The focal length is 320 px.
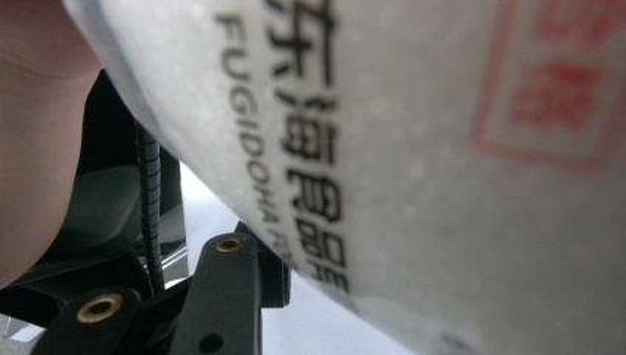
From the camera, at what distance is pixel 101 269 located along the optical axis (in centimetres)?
26.5

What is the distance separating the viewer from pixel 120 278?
278mm

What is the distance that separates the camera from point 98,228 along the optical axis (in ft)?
0.743

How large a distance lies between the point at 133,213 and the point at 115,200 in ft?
0.064

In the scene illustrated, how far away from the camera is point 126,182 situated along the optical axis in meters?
0.254

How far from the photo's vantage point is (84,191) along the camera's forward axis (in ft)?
0.833

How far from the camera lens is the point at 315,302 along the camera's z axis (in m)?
0.212

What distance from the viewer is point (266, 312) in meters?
0.221

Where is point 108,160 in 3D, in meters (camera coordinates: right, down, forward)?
(-0.179, -0.015, 0.280)

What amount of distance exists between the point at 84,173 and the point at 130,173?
4.5 centimetres

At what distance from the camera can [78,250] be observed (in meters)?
0.222

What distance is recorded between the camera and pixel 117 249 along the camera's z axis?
0.744 ft

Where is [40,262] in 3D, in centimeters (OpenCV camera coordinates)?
(-19.3, 6.1, 22.6)

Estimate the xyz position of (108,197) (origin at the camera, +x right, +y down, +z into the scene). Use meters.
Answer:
(-0.156, 0.016, 0.245)
